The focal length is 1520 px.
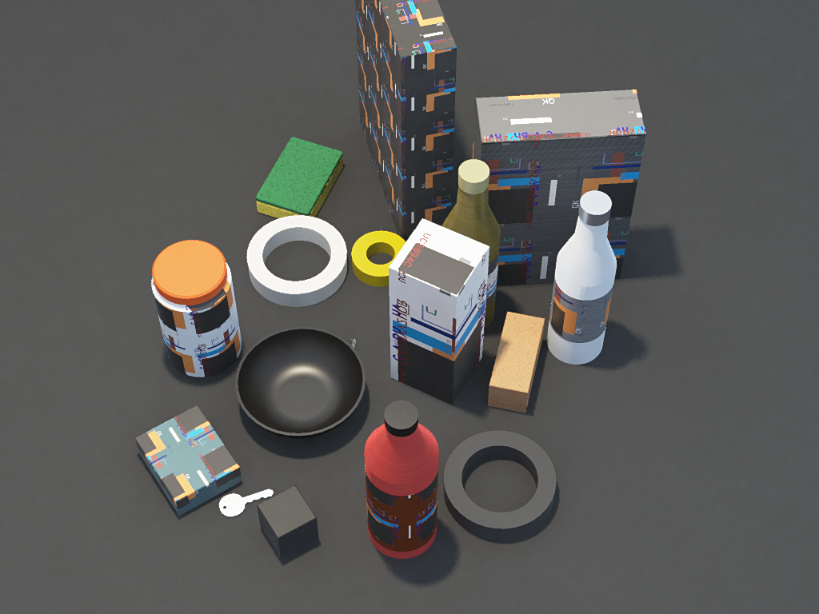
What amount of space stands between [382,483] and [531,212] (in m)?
0.362

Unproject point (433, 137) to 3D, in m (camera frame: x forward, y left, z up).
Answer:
(1.578, -0.024, 0.176)

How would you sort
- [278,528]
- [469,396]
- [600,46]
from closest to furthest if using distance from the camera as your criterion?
[278,528] → [469,396] → [600,46]

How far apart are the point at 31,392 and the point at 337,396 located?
321 mm

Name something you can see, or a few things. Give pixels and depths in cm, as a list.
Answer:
- box [408, 105]: 153.1 cm

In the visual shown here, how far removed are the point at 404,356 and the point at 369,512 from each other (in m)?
0.186

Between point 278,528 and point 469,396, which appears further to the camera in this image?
point 469,396

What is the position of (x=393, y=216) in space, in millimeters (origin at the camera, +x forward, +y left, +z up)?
(1724, 18, 103)

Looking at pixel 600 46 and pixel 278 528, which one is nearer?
pixel 278 528

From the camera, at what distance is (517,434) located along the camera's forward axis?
1.540 meters

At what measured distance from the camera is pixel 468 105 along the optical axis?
1842 millimetres

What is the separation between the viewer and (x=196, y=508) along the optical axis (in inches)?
59.75

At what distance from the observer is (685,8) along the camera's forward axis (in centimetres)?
194.1

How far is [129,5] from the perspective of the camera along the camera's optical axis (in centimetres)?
194.4

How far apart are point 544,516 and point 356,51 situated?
2.250 feet

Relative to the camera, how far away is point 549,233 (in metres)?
1.612

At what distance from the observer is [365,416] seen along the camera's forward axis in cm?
158.2

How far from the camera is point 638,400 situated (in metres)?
1.593
